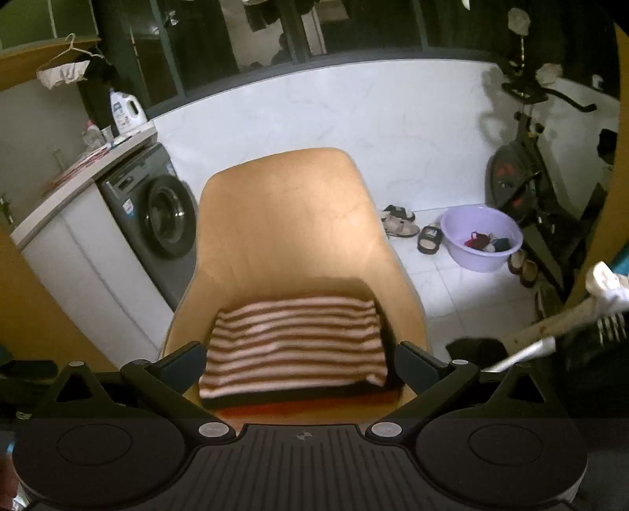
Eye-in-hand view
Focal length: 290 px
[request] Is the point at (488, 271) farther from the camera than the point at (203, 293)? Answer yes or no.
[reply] Yes
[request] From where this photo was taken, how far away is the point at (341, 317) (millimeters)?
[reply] 663 mm.
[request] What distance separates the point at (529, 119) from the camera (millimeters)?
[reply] Roughly 984 mm.
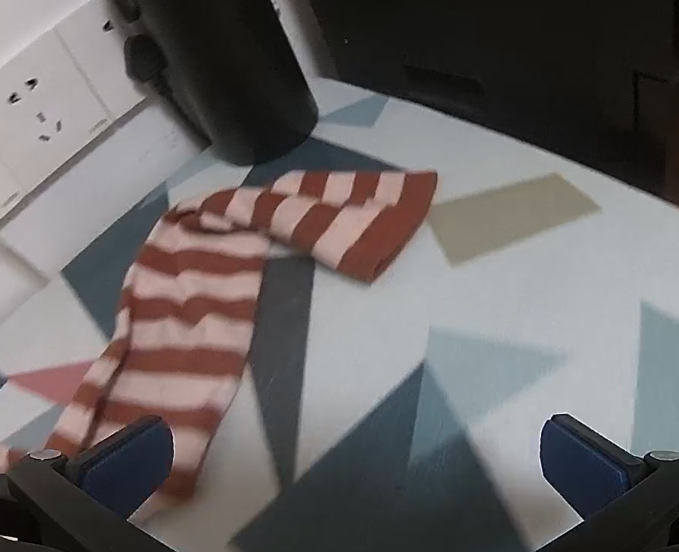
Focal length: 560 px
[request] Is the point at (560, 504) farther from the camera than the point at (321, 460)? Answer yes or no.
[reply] No
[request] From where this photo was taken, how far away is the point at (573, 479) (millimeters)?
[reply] 107 mm.
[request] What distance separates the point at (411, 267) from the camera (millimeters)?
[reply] Roughly 281 mm.
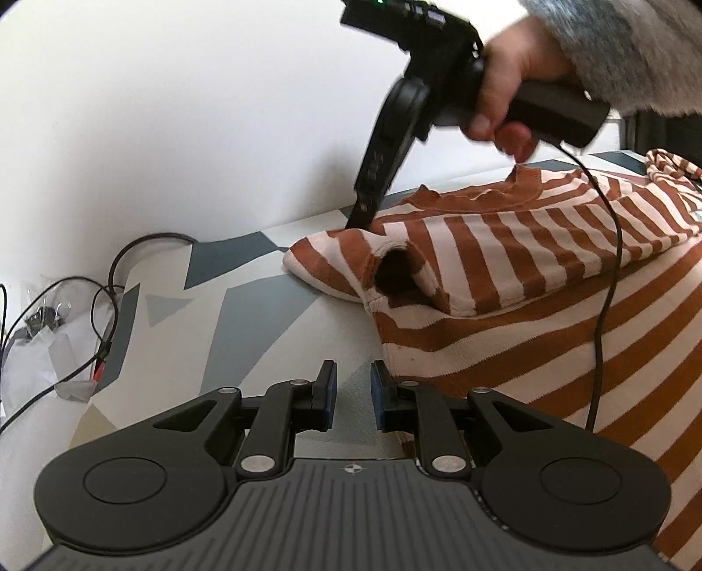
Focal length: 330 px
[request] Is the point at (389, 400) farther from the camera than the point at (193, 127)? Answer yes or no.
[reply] No
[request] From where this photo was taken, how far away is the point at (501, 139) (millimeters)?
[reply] 180 mm.
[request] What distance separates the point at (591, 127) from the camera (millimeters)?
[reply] Roughly 147 mm.
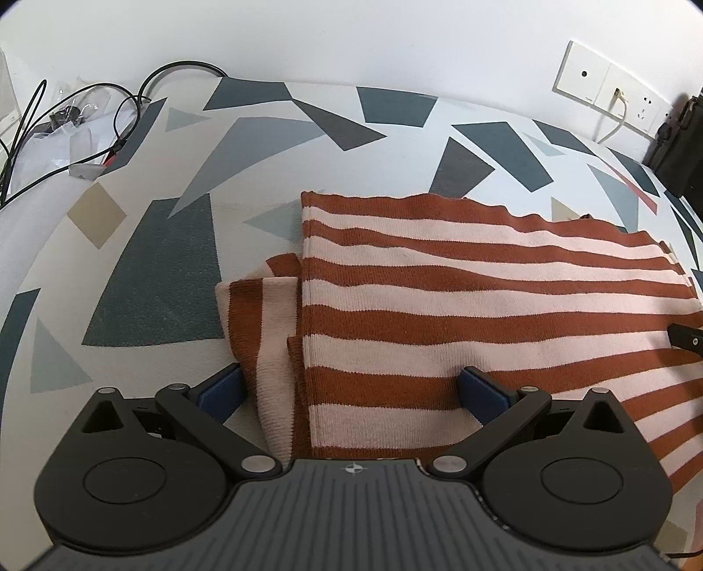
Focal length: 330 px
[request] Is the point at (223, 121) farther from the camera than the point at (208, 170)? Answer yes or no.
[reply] Yes
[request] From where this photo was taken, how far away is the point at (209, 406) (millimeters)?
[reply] 101 mm.
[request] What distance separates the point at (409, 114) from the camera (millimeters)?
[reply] Roughly 316 mm.
